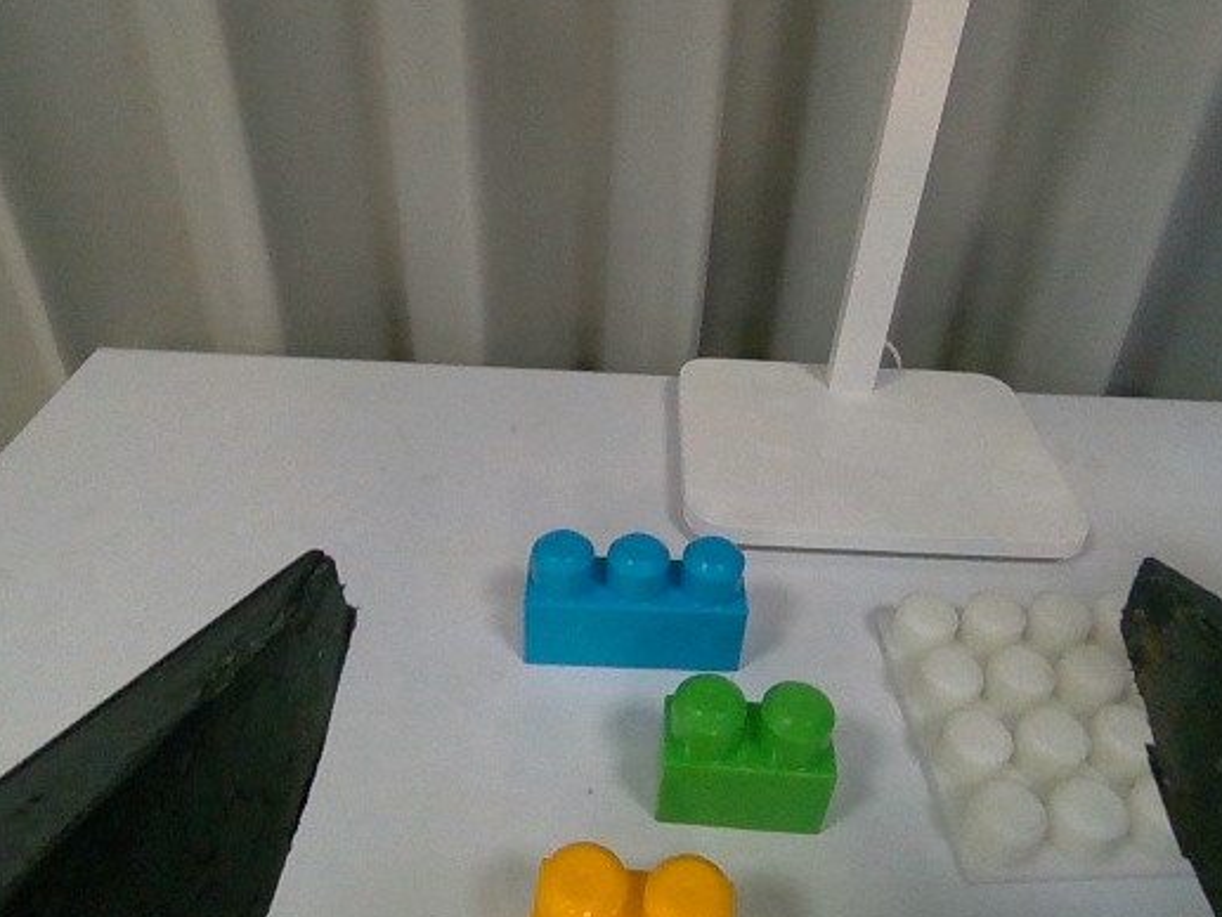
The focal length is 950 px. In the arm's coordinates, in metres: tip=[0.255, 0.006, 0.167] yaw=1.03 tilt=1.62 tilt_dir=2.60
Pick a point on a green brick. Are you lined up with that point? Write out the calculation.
Green brick: pixel (745, 764)
Going straight down, the gripper lands: below the picture
Error right in the picture: about 0.035 m
Error up in the picture: about 0.165 m
Picture right, in the arm's axes = (cos(yaw), sin(yaw)) = (cos(1.03), sin(1.03)) = (0.515, 0.857)
Picture up, in the arm's axes = (-sin(yaw), cos(yaw)) = (-0.857, 0.515)
Move = error right * picture right + error up * picture up = 0.035 * (0.515, 0.857) + 0.165 * (-0.857, 0.515) = (-0.123, 0.115) m
Target = tip + move = (0.255, 0.006) + (-0.123, 0.115) = (0.132, 0.121) m
Length of the move = sqrt((-0.123)^2 + 0.115^2) = 0.168 m
Lined up (within 0.02 m)? 0.168 >= 0.02, so no
